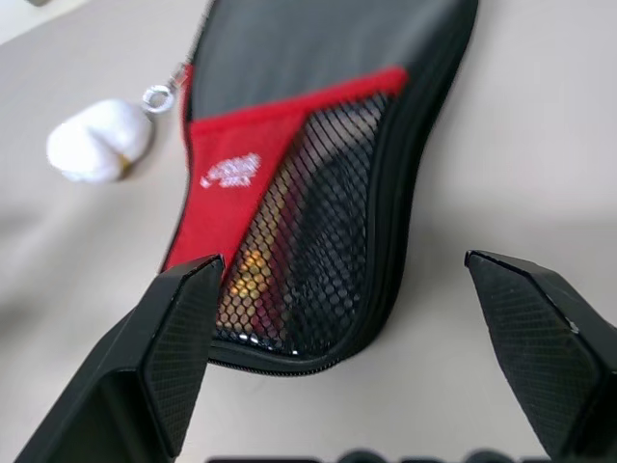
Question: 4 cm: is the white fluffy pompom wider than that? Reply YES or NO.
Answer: YES

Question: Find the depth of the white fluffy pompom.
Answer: 24 cm

